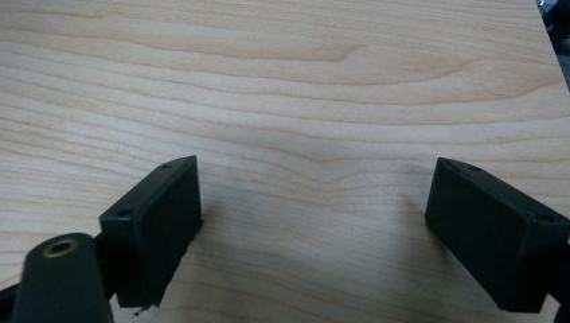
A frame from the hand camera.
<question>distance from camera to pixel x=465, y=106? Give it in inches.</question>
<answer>about 4.9 in</answer>
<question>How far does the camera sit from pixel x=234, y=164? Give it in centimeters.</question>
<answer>about 11.3 cm</answer>
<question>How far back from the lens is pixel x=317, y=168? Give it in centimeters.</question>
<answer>about 11.2 cm</answer>
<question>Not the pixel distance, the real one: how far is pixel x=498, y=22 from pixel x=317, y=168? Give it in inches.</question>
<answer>about 5.0 in</answer>
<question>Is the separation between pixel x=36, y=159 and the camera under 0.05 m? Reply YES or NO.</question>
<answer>NO</answer>
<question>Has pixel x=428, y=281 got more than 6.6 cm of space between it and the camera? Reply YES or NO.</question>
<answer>YES</answer>
